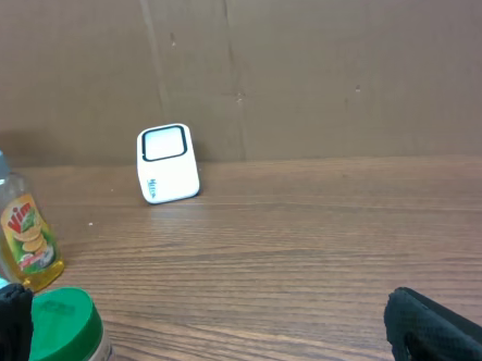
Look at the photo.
(1) Straight-line distance from the fingertips of the gripper to the green-lidded jar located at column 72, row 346: greater than 10 centimetres? Answer yes or no.
Solution: yes
(2) gripper left of the bottle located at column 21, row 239? Answer yes or no.
Solution: no
(3) Considering only the vertical axis of the image, is the green-lidded jar down or up from the bottle?
Solution: down
(4) Is advancing the gripper 40 centimetres enough to take its fingertips past the bottle? Answer yes or no.
Solution: yes
